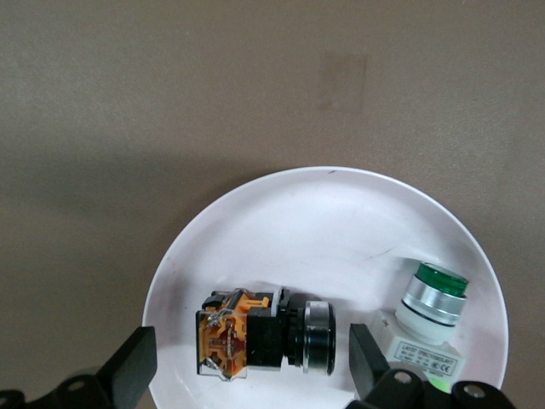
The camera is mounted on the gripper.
Q1. The pink plate seen at x=324, y=231: left or right of the hand? Return JSON.
A1. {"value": "right"}

Q2. In the eye-in-hand camera, how far vertically is the pink plate seen at x=324, y=231 from the gripper's approach line, in cm? Return JSON. Count up as positive.
A2. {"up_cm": 4.9}

Q3. What distance along the pointing axis separates the jaws from the pink plate seen at x=324, y=231, in cm? Return JSON.
A3. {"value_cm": 1.7}

